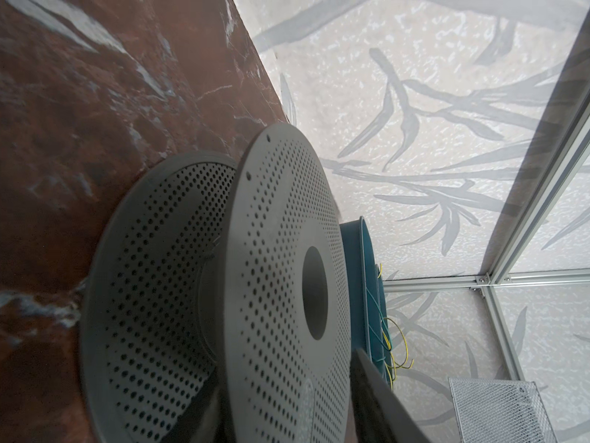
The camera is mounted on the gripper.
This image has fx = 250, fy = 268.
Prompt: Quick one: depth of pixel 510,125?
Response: about 38.2 centimetres

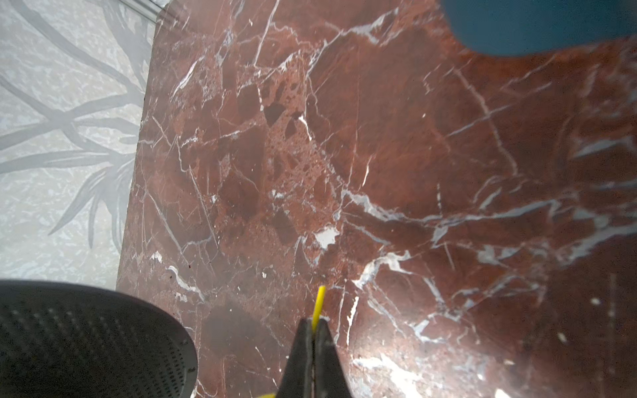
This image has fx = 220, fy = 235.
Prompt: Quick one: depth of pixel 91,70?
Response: about 48.9 centimetres

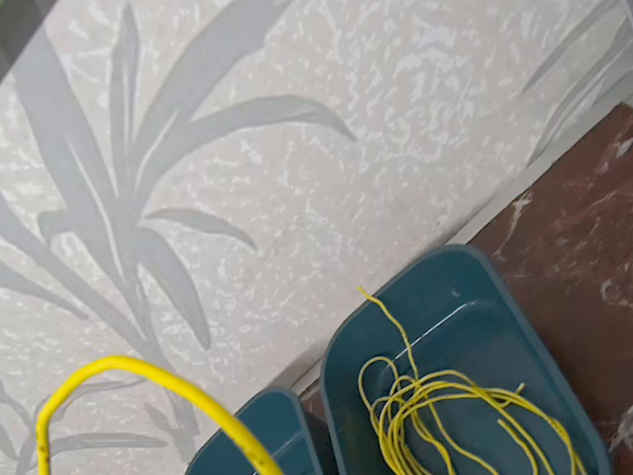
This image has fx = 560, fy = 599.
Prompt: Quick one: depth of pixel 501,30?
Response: about 48.3 centimetres

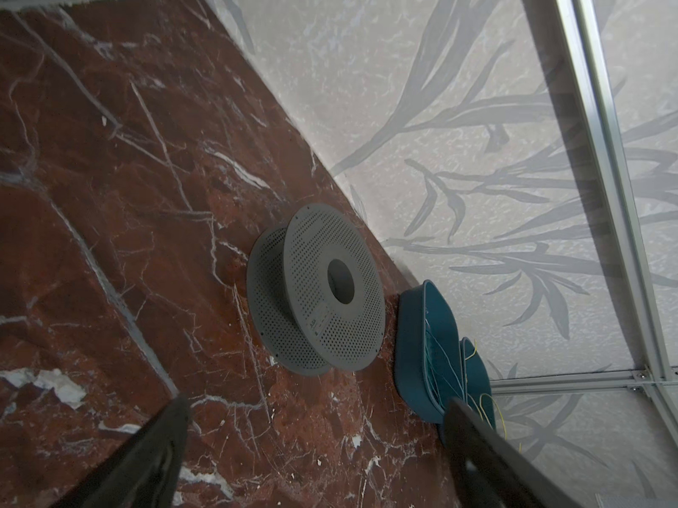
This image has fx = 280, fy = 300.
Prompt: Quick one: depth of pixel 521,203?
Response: about 57.6 centimetres

